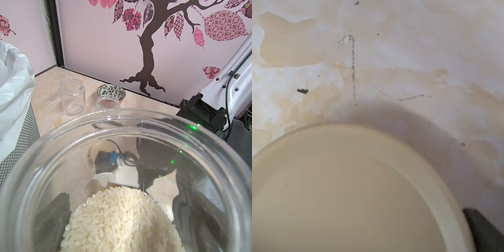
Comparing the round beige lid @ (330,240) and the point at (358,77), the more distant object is the point at (358,77).
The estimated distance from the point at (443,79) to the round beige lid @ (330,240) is 92 mm.
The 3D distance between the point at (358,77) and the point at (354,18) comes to 32 mm.
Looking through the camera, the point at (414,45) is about 144 mm away.
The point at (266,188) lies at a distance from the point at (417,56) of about 96 mm.
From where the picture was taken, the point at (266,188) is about 81 mm away.
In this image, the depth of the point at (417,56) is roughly 143 mm.
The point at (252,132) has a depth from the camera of 132 mm.
